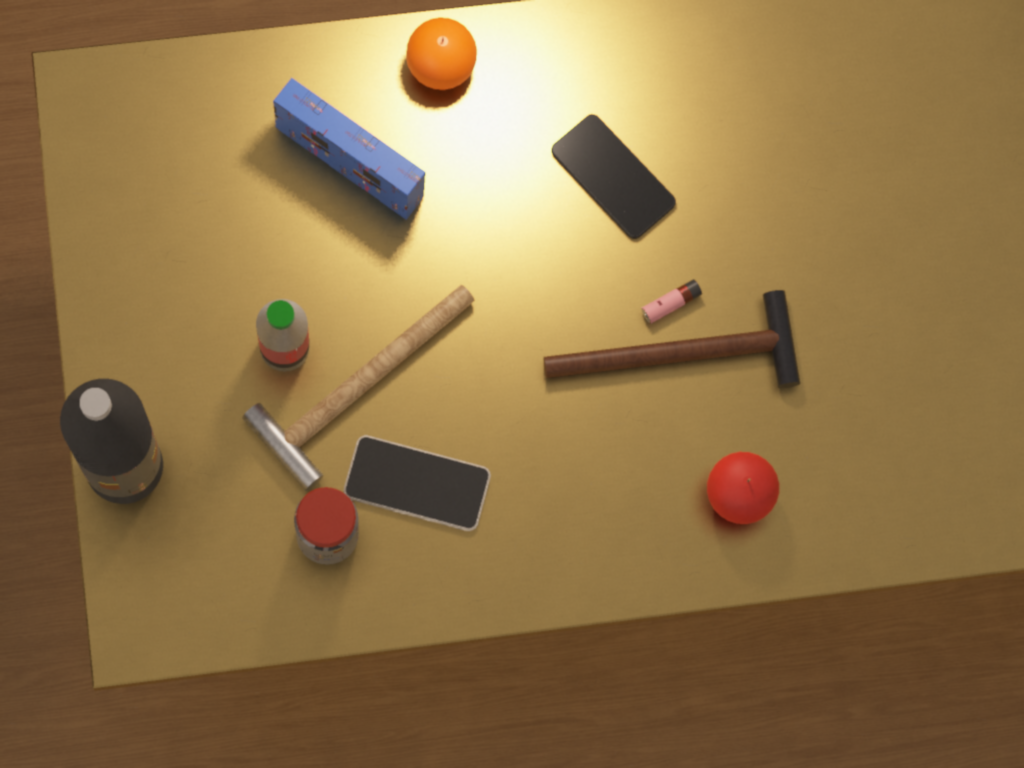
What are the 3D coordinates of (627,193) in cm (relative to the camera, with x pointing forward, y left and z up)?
(291.8, -13.4, 22.2)

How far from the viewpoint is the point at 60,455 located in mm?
3451

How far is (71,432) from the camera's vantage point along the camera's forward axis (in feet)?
8.426

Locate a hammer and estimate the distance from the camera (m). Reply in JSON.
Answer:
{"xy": [696, 349], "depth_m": 2.860}

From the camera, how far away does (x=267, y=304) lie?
2.761 meters

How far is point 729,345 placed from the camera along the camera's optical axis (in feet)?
9.395

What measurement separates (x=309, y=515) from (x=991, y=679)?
118.4cm

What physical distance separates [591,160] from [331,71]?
0.323m

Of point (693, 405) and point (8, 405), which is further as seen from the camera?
point (8, 405)

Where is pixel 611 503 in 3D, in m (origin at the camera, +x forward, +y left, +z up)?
(2.838, -0.113, -0.135)

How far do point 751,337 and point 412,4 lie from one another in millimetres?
1006

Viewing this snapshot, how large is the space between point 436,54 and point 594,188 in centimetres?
24.0

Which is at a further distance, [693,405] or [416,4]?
[416,4]

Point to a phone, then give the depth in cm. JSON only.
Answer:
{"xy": [613, 176], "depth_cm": 292.2}

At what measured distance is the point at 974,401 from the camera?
113.79 inches

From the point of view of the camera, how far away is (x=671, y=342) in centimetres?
286.5

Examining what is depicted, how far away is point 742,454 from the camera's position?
279.8 centimetres

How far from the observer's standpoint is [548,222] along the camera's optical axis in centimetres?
291.2
